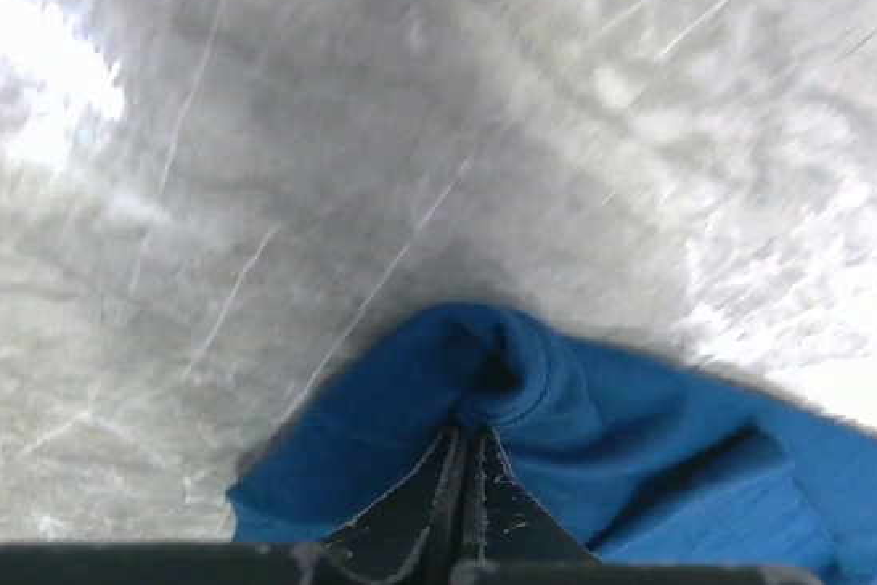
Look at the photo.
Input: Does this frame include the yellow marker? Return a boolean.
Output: False
